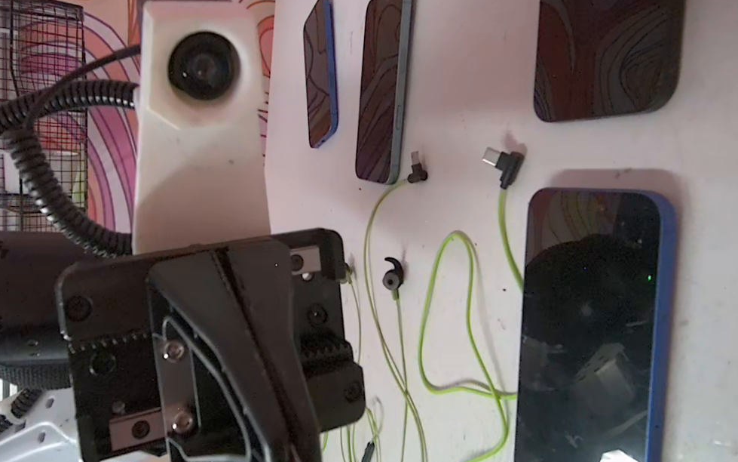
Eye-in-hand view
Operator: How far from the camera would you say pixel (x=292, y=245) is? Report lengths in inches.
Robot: 7.6 inches.
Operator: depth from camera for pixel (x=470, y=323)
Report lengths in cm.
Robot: 33.6 centimeters.
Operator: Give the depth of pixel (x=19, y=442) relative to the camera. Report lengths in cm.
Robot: 29.9 centimeters.
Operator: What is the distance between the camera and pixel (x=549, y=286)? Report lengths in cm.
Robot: 27.2 centimeters.
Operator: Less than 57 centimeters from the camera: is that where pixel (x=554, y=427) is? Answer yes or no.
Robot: Yes.
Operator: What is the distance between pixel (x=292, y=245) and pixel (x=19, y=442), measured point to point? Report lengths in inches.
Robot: 9.7 inches.
